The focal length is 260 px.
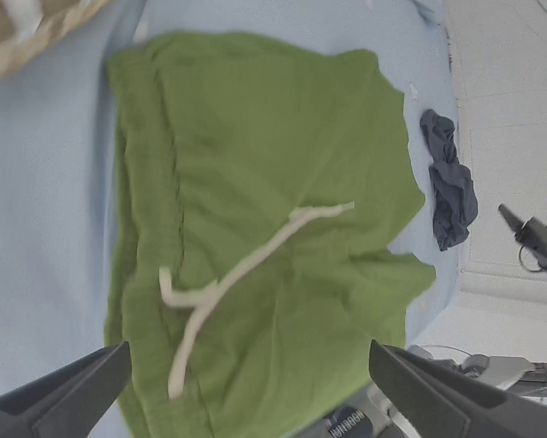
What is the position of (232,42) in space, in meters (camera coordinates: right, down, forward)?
(-0.029, -0.132, 0.171)

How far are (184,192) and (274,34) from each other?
18.7cm

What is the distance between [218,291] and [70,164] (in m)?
0.121

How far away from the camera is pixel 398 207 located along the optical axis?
40.0cm

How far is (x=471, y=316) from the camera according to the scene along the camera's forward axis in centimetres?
80.2

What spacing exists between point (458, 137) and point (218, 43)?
1058 mm

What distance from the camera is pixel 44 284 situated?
0.112 metres

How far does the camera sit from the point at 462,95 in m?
0.874

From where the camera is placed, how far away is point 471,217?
59.1cm

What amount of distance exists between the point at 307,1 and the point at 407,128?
0.312 m

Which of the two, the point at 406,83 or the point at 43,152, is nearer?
the point at 43,152

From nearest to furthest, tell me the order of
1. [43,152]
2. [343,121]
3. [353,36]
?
[43,152], [343,121], [353,36]

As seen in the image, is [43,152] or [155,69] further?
[155,69]

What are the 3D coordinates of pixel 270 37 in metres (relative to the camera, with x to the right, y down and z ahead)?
(0.000, -0.174, 0.221)

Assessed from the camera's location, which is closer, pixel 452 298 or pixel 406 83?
pixel 406 83

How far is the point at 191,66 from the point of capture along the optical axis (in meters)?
0.150

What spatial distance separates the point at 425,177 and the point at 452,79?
2.180 feet

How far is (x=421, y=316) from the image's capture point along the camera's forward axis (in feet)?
1.965

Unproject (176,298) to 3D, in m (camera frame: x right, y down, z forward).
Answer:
(-0.055, 0.046, 0.140)

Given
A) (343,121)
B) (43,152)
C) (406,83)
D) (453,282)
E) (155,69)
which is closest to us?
(43,152)

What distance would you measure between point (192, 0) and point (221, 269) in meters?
0.208

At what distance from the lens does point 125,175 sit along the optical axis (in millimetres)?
131

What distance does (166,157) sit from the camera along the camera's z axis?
141 mm
